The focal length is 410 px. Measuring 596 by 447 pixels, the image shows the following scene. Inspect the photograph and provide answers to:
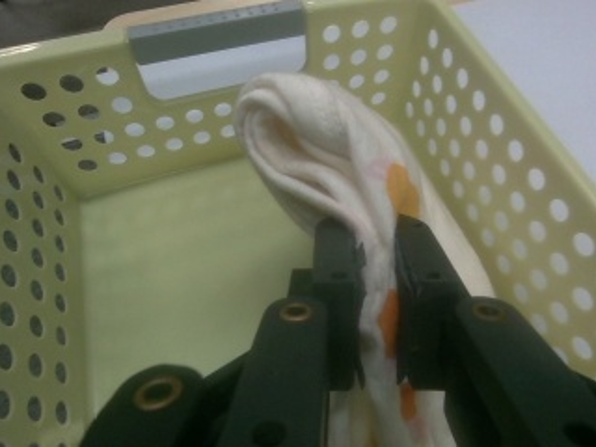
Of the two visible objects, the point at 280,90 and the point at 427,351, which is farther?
the point at 280,90

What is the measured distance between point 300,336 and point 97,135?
183 millimetres

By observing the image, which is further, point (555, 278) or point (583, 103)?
point (583, 103)

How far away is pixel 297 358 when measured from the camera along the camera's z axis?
0.06 metres

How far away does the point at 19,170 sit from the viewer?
18.1 cm

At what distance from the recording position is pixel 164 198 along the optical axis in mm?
231

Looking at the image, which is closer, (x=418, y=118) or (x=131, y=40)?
(x=131, y=40)

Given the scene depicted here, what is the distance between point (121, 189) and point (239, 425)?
0.21 meters

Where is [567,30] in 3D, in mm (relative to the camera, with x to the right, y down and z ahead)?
(214, -153, 302)

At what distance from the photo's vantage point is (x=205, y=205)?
0.750 feet

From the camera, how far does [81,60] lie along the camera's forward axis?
0.574ft

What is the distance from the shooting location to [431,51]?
7.73 inches

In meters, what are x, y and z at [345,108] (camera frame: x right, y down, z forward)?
(0.013, -0.031, 0.108)

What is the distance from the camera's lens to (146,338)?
19.4 centimetres

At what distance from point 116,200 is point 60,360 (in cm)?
9.2

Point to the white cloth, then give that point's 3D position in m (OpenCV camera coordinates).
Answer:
[345,176], at (0.013, -0.013, 0.111)

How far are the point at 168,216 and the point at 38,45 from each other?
9.4 cm

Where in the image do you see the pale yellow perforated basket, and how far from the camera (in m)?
(19, 252), 0.163 m

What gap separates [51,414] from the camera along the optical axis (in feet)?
0.50
